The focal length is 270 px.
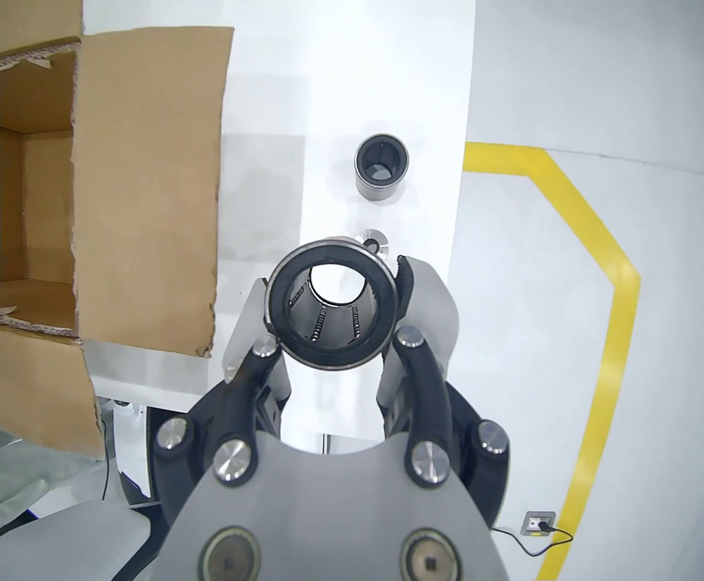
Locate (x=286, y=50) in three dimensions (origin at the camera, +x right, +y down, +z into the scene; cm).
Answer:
(-6.6, -28.1, 30.9)

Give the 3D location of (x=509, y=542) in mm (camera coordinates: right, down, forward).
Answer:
(669, 1043, 919)

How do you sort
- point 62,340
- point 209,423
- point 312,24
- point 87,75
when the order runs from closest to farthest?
point 209,423, point 87,75, point 62,340, point 312,24

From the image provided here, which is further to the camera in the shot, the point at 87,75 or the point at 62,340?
the point at 62,340

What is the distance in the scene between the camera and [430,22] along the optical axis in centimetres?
28.6

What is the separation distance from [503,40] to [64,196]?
1.31 m

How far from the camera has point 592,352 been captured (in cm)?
85.1

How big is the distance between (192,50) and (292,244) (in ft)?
0.68

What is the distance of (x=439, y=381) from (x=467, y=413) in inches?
0.60

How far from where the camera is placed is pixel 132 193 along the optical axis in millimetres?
179

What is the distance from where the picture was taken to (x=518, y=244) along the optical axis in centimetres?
85.2

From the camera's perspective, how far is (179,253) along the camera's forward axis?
0.594 ft

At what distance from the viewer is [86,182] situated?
18.3cm

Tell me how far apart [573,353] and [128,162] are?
48.47 inches

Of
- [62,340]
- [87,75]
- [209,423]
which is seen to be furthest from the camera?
[62,340]

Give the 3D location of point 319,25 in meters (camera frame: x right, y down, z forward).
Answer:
(-0.026, -0.308, 0.301)

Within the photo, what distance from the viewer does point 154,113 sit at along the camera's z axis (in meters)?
0.17

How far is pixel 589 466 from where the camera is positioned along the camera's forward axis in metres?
0.87

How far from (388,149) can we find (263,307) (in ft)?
0.74

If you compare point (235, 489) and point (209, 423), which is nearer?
point (235, 489)

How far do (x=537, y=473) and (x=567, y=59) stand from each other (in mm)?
1512

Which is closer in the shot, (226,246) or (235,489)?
(235,489)

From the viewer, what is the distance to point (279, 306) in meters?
0.10
